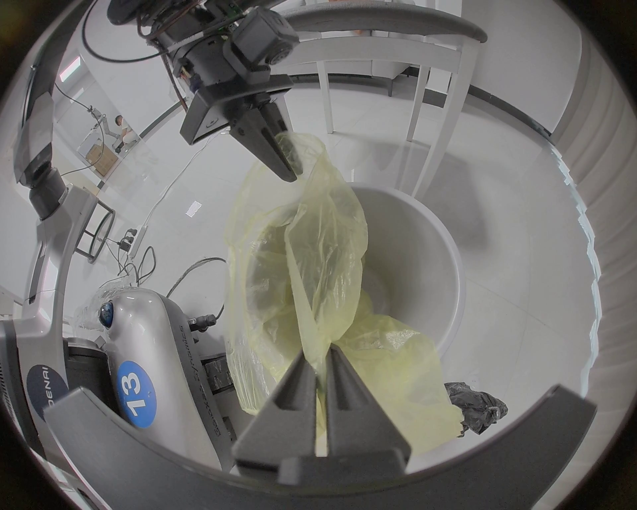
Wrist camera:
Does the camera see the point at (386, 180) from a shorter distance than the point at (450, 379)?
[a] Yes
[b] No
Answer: [b] No
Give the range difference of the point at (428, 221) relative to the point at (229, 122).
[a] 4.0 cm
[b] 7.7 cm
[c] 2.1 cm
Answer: [b] 7.7 cm
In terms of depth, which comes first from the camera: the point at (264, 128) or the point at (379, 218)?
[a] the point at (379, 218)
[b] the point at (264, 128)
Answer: [b] the point at (264, 128)
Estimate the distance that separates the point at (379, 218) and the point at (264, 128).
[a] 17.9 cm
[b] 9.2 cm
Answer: [a] 17.9 cm
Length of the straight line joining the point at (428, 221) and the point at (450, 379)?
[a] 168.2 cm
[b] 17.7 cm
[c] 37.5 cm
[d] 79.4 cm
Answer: [c] 37.5 cm
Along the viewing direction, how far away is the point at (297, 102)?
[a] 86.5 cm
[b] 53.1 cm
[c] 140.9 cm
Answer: [a] 86.5 cm
